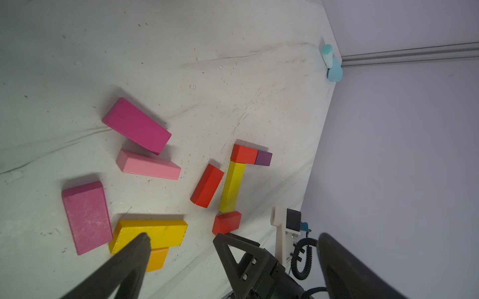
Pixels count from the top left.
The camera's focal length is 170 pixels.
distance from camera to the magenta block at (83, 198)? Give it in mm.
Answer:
153 mm
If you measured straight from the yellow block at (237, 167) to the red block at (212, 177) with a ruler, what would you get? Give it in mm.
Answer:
58 mm
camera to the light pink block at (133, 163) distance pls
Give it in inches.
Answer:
6.5 in
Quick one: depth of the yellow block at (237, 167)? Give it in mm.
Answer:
305 mm
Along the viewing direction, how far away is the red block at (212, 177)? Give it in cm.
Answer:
26.4 cm
